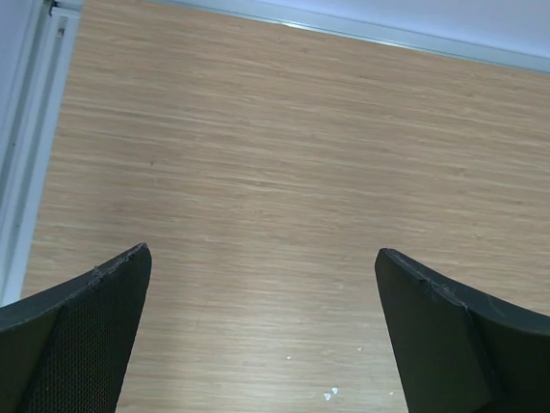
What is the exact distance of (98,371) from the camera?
0.103 meters

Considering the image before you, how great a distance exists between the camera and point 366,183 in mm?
459

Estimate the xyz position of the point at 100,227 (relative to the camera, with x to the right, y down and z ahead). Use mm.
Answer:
(-187, 22, 403)

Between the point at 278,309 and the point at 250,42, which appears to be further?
the point at 250,42

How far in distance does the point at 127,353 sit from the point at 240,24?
442mm

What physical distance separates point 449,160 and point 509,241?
127 mm

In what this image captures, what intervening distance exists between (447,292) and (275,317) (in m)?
0.335

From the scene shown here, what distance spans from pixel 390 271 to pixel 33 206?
40.2 centimetres

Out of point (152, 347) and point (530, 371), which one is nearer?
point (530, 371)

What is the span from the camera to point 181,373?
38.8 cm

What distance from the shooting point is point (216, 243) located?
16.49 inches

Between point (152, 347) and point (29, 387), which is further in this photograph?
point (152, 347)

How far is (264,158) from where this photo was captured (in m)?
0.445

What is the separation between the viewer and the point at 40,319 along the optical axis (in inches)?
3.07

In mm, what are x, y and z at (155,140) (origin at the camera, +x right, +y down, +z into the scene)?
(-136, -75, 429)

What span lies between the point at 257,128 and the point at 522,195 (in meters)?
0.356

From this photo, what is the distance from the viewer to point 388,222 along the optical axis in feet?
1.491

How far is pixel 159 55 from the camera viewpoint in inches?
17.64

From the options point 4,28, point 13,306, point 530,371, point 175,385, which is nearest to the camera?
point 530,371

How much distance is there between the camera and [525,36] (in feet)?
1.673

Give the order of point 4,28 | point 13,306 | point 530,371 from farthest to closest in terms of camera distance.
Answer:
point 4,28 > point 13,306 > point 530,371

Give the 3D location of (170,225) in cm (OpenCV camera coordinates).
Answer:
(-11.4, 2.1, 41.5)

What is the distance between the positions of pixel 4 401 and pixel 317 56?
1.580ft
